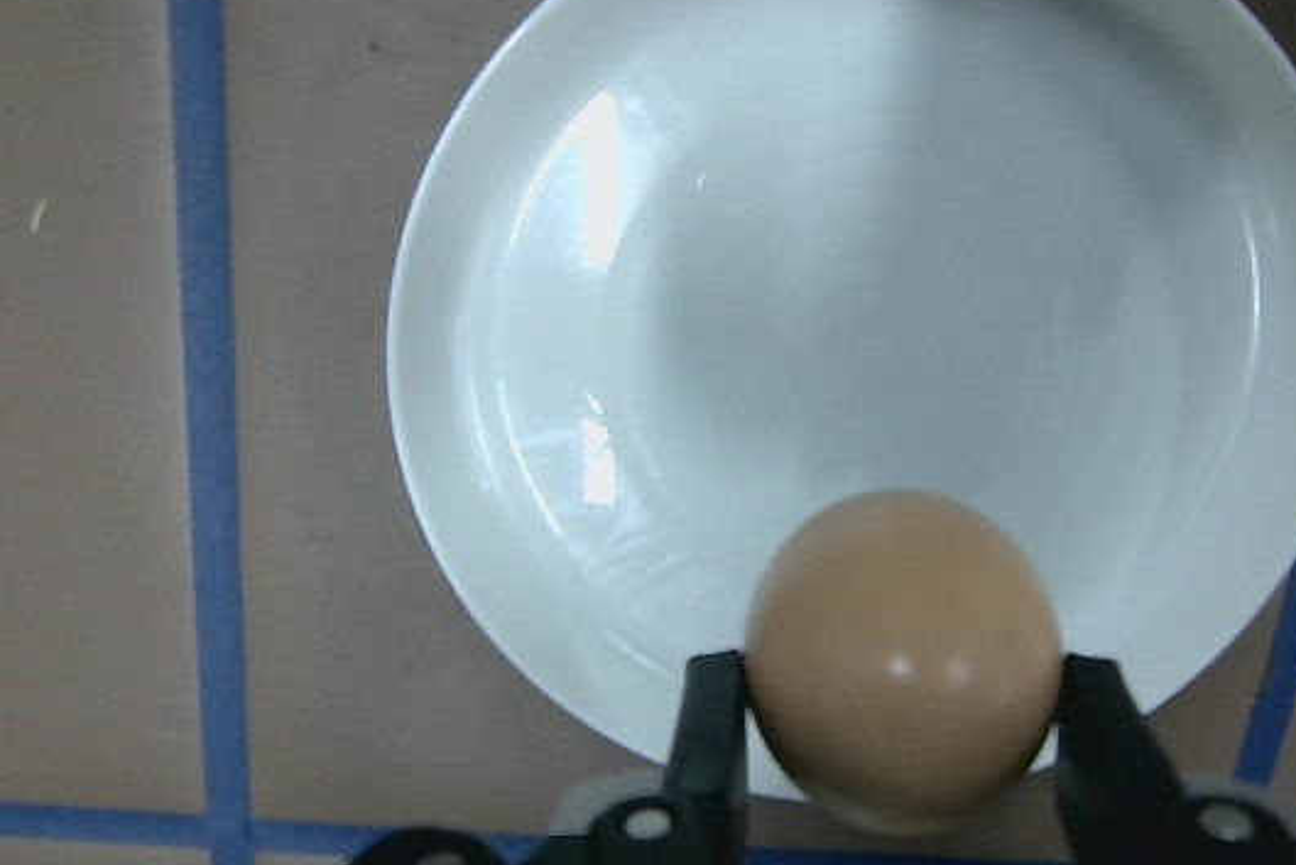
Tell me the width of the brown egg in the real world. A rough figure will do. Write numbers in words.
Four centimetres.
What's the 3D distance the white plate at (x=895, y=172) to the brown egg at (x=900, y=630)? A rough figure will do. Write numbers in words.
Ten centimetres.
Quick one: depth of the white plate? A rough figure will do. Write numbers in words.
Twenty-two centimetres.
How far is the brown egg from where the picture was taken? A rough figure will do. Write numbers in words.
Fourteen centimetres.
